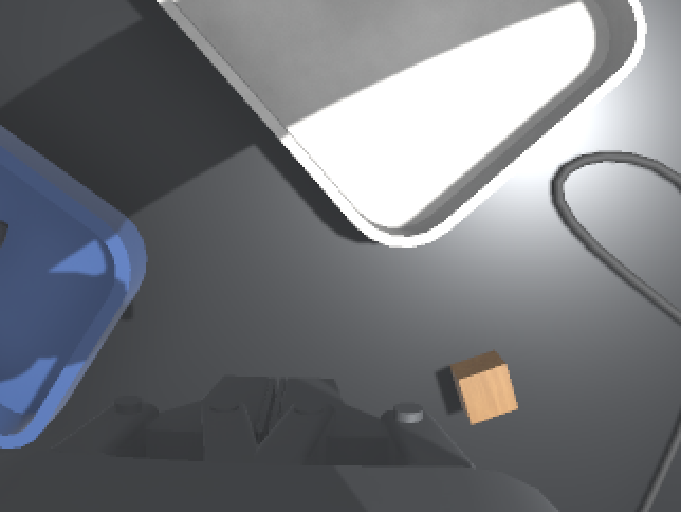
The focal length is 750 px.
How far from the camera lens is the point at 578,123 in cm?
40.2

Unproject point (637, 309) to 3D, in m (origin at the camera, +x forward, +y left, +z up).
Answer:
(0.420, -0.176, -0.031)

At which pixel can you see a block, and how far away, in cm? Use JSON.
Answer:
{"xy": [483, 386], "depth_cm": 39.5}

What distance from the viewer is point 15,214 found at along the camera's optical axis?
0.397m

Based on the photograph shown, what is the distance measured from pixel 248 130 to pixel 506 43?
0.148 m

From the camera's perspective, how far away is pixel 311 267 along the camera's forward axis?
0.410 m

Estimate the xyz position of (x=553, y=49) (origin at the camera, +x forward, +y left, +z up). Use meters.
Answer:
(0.393, -0.117, 0.114)

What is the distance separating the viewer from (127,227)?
38.9 centimetres

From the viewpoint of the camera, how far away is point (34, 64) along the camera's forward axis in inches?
15.24

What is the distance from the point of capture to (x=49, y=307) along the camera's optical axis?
0.405m

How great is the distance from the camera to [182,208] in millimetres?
403

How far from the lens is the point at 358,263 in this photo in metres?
0.410

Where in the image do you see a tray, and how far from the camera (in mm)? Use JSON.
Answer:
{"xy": [400, 47], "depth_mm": 390}
